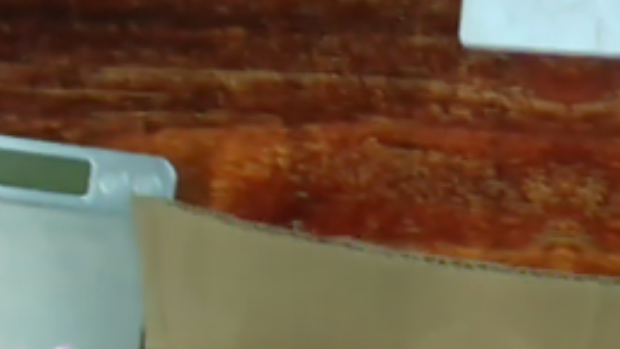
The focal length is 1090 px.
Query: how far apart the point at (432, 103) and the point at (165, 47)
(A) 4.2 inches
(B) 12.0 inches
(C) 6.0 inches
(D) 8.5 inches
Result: (A) 4.2 inches
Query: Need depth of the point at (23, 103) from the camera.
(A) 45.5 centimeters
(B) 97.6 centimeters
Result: (A) 45.5 centimeters
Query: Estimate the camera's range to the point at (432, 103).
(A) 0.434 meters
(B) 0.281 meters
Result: (A) 0.434 meters
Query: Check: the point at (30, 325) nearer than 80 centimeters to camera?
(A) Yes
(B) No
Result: (A) Yes
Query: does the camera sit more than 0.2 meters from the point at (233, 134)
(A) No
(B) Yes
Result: (B) Yes
